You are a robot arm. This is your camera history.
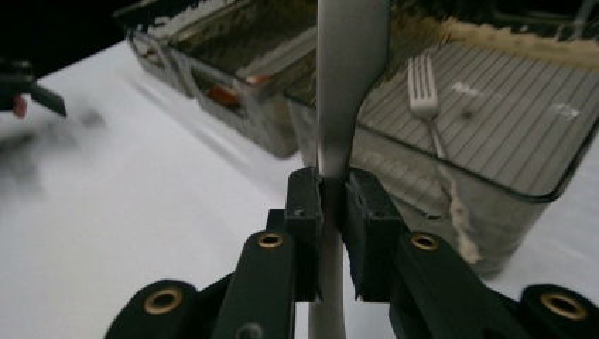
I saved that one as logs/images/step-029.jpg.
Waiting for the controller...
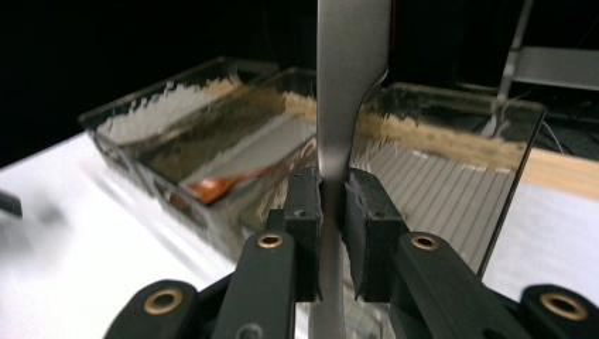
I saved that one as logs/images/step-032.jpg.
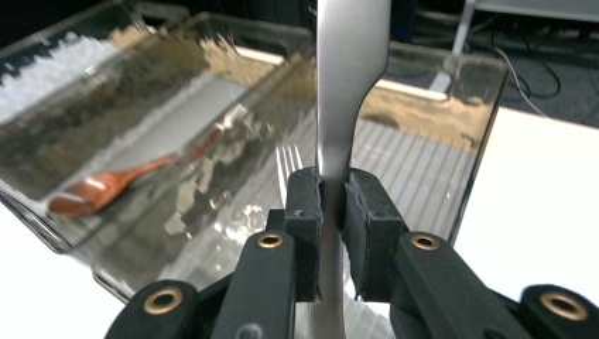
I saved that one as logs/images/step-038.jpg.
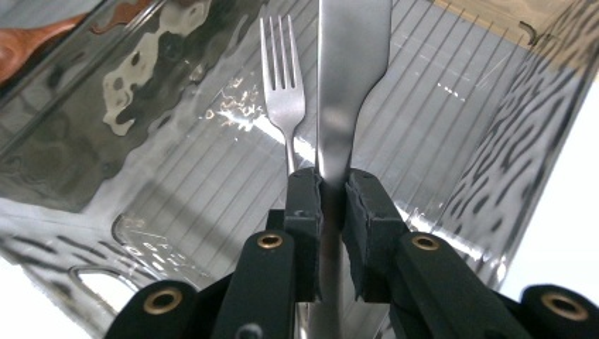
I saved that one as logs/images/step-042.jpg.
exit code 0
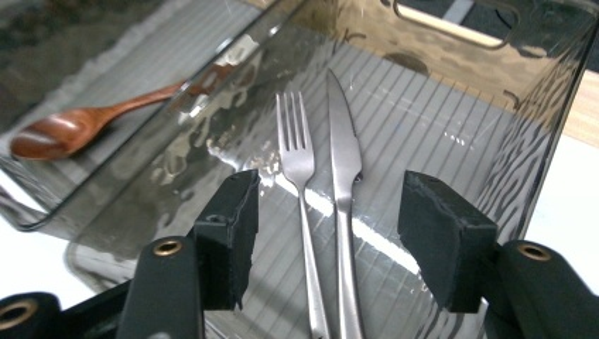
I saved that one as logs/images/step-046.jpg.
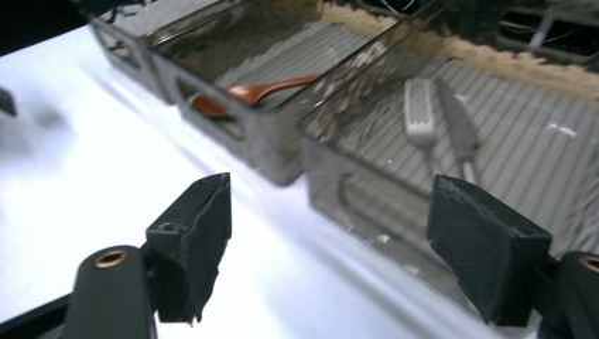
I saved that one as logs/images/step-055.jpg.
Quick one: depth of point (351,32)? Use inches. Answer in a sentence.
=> Point (351,32) is at a depth of 15.7 in.
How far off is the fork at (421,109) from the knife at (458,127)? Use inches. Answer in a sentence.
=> From the knife at (458,127) to the fork at (421,109) it is 1.4 in.
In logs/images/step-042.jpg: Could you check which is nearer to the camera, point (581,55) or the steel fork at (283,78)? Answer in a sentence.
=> When point (581,55) and the steel fork at (283,78) are compared by distance to the camera, the closer is point (581,55).
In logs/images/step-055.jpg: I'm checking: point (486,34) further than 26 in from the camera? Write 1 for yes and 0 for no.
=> 0
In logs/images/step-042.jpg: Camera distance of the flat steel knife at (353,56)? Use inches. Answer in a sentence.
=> Relative to the camera, the flat steel knife at (353,56) sits at a depth of 3.4 in.
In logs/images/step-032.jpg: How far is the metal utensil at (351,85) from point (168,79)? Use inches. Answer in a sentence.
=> The Euclidean distance from the metal utensil at (351,85) to point (168,79) measures 19.5 in.
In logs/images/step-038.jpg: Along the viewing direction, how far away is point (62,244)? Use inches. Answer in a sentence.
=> Measured from the camera, point (62,244) is 6.8 in away.
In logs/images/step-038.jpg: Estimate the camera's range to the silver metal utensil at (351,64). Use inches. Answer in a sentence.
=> Along the camera's viewing axis, the silver metal utensil at (351,64) is 3.4 in out.
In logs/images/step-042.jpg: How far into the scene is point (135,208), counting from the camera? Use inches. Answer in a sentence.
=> The camera is separated from point (135,208) by 6.8 in.
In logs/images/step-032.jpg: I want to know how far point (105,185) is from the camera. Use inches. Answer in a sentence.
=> The range from the camera to point (105,185) is 16.7 in.
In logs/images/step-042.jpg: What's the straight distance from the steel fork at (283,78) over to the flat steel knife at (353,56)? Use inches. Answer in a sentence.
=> The estimated distance from the flat steel knife at (353,56) to the steel fork at (283,78) is 4.3 in.
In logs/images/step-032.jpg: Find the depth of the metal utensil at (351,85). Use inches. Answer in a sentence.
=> The estimated depth of the metal utensil at (351,85) from the camera is 3.4 in.
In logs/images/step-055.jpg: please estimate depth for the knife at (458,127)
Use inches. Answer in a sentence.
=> The scene depth at the knife at (458,127) is 10.6 in.
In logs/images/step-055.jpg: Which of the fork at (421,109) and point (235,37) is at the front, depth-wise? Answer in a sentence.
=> When the fork at (421,109) and point (235,37) are compared by distance to the camera, the closer is the fork at (421,109).
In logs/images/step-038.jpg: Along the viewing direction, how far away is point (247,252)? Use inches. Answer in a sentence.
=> The camera is separated from point (247,252) by 2.6 in.
